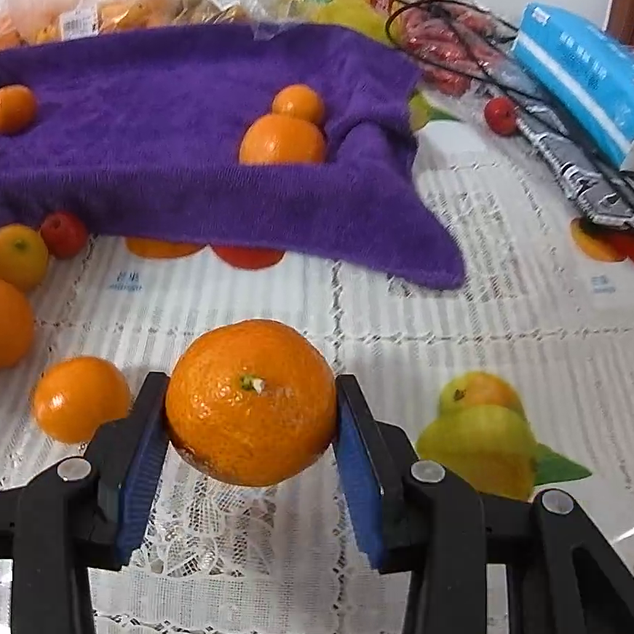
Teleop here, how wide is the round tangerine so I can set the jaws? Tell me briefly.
0.040 metres or so.
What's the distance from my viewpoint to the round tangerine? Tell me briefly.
Maybe 0.094 metres.
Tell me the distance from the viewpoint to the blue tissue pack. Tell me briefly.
Roughly 0.230 metres.
